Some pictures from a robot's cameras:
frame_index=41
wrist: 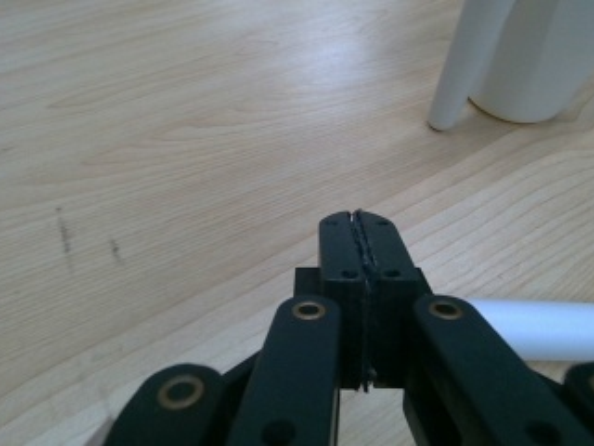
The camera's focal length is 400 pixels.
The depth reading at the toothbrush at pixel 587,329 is 164 millimeters.
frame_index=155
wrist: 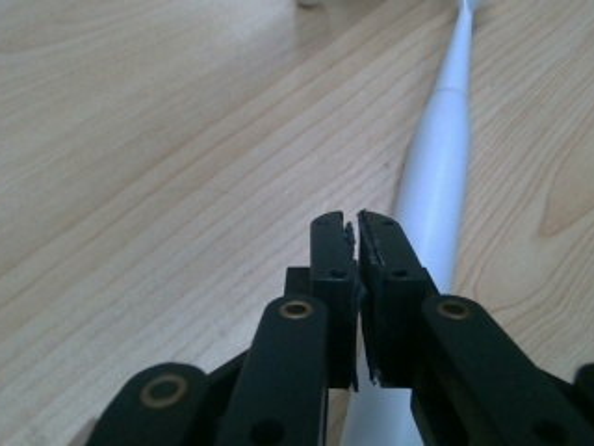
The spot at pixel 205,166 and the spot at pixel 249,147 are 21 millimeters apart.
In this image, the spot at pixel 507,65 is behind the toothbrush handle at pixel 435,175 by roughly 38 millimeters.
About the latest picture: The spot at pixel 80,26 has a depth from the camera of 202 millimeters.
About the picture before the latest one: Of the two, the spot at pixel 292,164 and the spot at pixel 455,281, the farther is the spot at pixel 292,164.
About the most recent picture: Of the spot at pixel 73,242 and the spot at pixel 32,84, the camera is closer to the spot at pixel 73,242.
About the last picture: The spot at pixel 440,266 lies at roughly 140 millimeters from the camera.
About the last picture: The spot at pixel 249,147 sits 174 millimeters from the camera.
